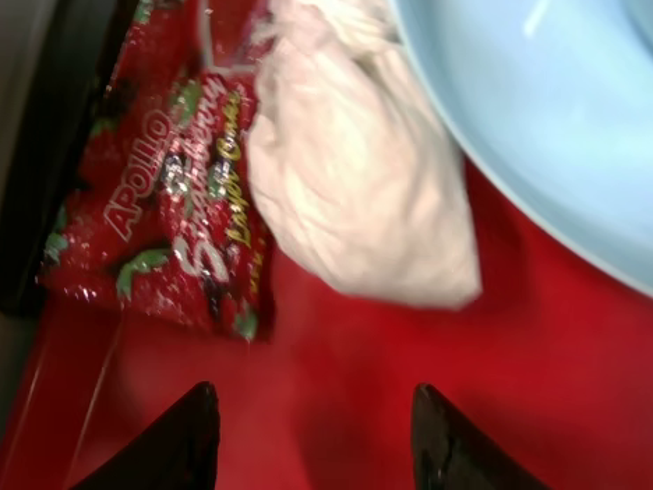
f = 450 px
What two moves in the plane perpendicular to the gripper's axis would put the TCP in line with the white napkin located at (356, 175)? Reply in plain English. -> 0.3 inches to the right and 1.9 inches up in the gripper's frame.
Would a move to the left bring the gripper in line with the red wrapper? -> Yes.
The plate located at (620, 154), left of the hand or right of it? Tell me briefly. -> It's right for the plate.
What distance along the pointing axis separates the jaws from the plate? Tell me briefly. -> Roughly 0.9 inches ahead of the tips.
How far vertically does the red wrapper sit from the gripper's forward line, in the gripper's own frame? Tell me briefly. -> About 1.1 inches up.
